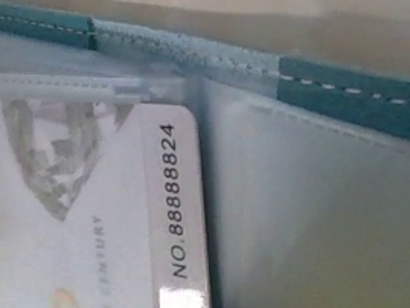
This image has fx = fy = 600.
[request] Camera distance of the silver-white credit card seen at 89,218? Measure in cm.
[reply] 10.5 centimetres, roughly.
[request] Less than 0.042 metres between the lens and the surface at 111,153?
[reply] No.
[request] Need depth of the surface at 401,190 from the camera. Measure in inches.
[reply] I'd say 2.7 inches.
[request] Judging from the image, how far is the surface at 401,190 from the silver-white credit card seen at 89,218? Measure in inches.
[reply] Just about 2.2 inches.
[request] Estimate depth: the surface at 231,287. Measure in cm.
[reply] It's roughly 9.2 centimetres from the lens.
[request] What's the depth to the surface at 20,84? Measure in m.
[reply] The camera is 0.109 metres from the surface at 20,84.
